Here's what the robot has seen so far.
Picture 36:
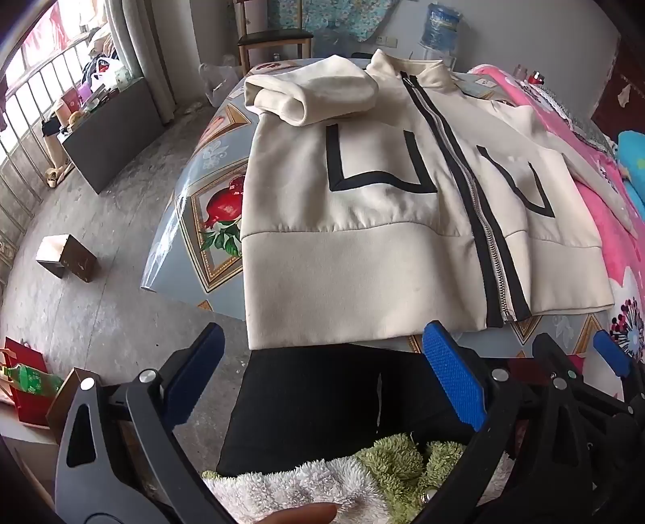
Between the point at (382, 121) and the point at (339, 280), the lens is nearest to the point at (339, 280).
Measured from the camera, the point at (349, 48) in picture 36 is 1.354 m away.
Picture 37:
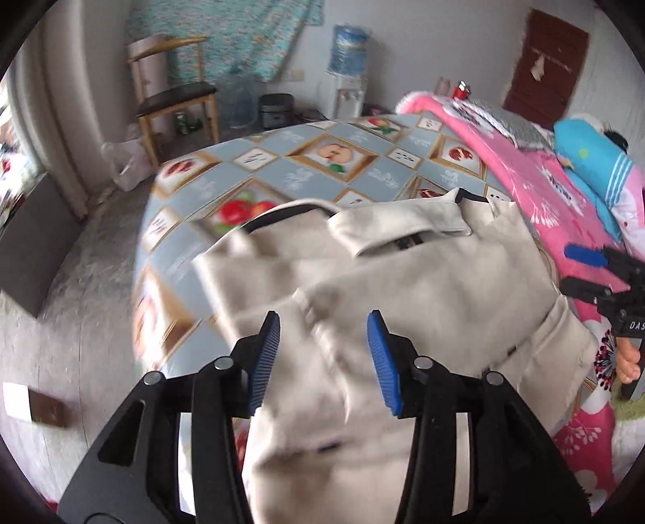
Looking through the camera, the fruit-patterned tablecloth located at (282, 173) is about 0.384 m away.
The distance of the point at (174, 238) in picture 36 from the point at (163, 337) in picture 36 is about 0.596 m.
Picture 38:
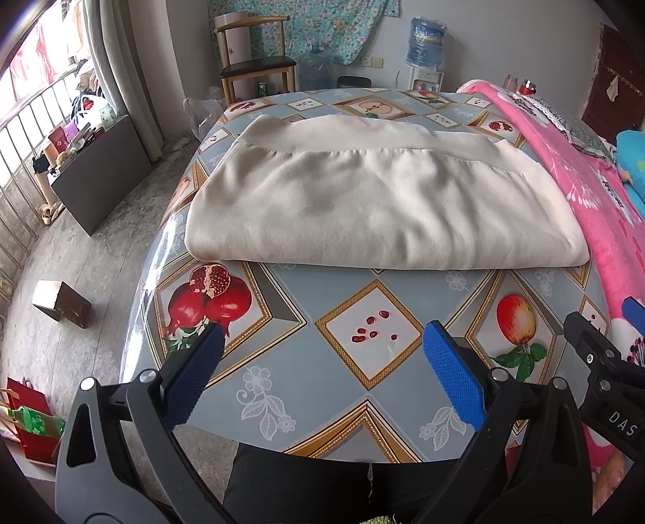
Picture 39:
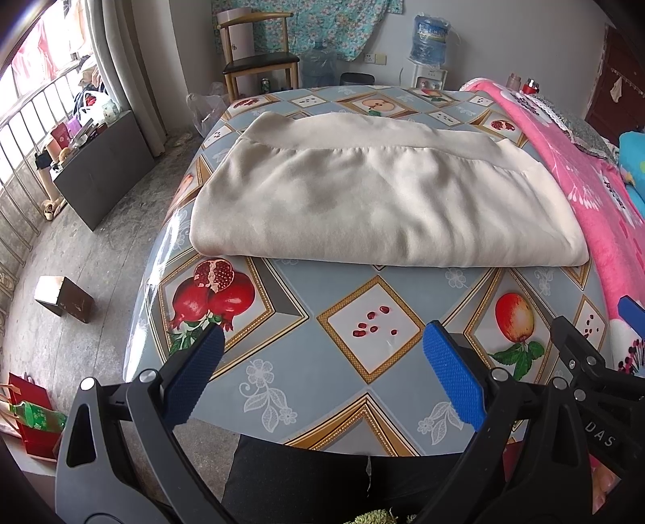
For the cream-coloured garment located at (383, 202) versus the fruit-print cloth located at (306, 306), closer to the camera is the fruit-print cloth.
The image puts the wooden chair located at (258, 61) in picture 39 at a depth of 1.027 m.
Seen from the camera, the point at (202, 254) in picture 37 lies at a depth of 0.238 m.
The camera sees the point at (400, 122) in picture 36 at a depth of 0.304 m.
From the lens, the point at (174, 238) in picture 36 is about 0.216 m away.
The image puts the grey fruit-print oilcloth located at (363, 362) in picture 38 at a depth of 0.173 m.
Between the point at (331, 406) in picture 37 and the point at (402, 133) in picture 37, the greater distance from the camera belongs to the point at (402, 133) in picture 37.
